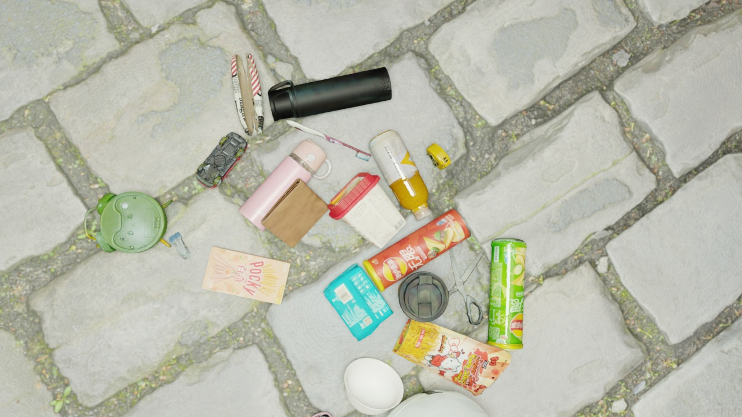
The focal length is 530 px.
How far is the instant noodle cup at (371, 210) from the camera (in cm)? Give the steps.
Edge pixels: (343, 186), (394, 236)
Actual span across the view ≈ 13.9 cm
Span in pixels = √((394 − 343)² + (236 − 186)²) = 71 px
Distance = focal length × actual span / span in pixels = 530 × 13.9 / 71 = 103.8 cm
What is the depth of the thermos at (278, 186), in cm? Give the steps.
Edge pixels: (320, 147), (249, 221)
Actual span across the view ≈ 20.4 cm
Span in pixels = √((320 − 249)² + (221 − 147)²) = 103 px
Distance = focal length × actual span / span in pixels = 530 × 20.4 / 103 = 105.0 cm
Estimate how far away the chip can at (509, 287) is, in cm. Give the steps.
Edge pixels: (508, 238), (505, 349)
Actual span across the view ≈ 22.5 cm
Span in pixels = √((508 − 505)² + (349 − 238)²) = 111 px
Distance = focal length × actual span / span in pixels = 530 × 22.5 / 111 = 107.4 cm
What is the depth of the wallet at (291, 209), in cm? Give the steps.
Edge pixels: (314, 192), (275, 235)
Actual span across the view ≈ 11.5 cm
Span in pixels = √((314 − 275)² + (235 − 192)²) = 58 px
Distance = focal length × actual span / span in pixels = 530 × 11.5 / 58 = 105.1 cm
